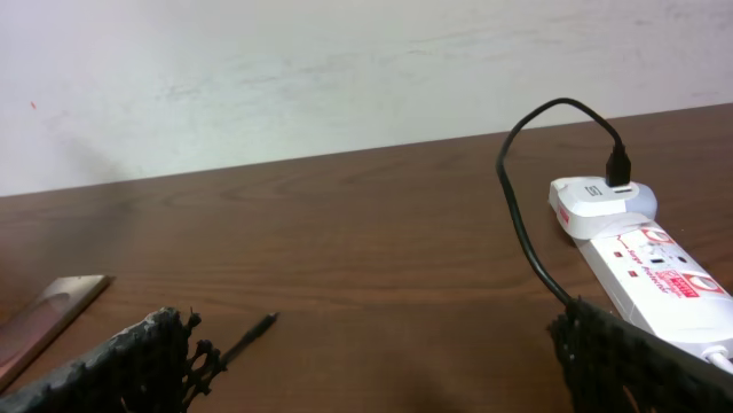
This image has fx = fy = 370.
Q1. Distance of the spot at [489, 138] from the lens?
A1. 56.7 centimeters

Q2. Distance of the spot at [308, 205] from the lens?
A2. 49.7 centimeters

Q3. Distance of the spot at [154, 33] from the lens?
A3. 56.0 centimeters

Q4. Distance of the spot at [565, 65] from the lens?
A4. 53.3 centimeters

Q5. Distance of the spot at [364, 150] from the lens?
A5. 62.0 centimeters

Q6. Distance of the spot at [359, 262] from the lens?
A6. 37.9 centimeters

